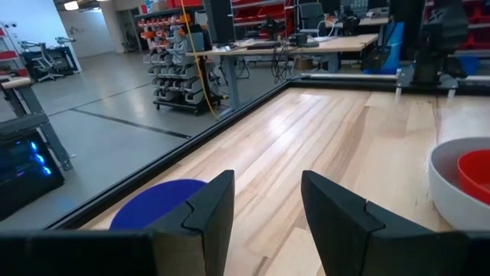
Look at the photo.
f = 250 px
Operator: To group a napkin with the grey bowl at [465, 211], which side of the photo, right or left, should it be placed on?
Robot: right
Operator: Suppose the arm on whichever side of the frame is closer handles the round red plastic bowl at [473, 162]. Is that the left-side arm?
Robot: no
Operator: Would the centre of the photo get closer to the grey bowl at [465, 211] if the grey bowl at [465, 211] were nudged slightly rightward?
Robot: no
